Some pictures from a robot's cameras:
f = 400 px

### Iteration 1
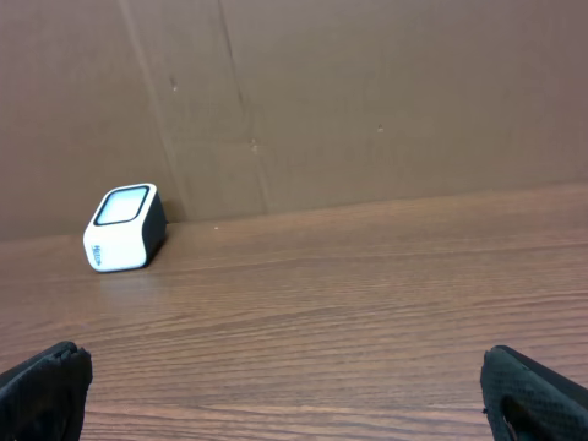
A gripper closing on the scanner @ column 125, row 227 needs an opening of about 11.9 centimeters.

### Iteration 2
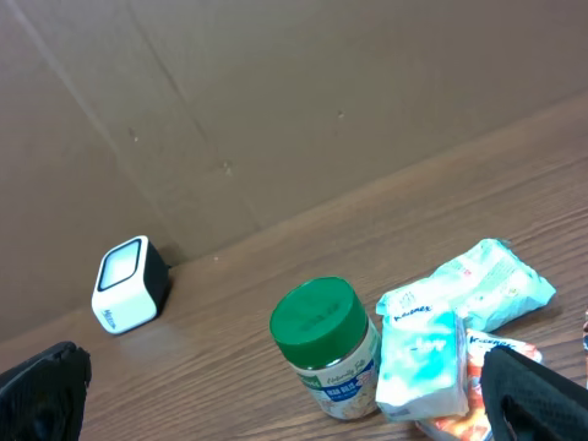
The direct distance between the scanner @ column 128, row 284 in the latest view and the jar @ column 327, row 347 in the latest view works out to 40.1 centimeters.
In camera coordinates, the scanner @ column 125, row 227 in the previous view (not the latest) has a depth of 55.4 centimeters.
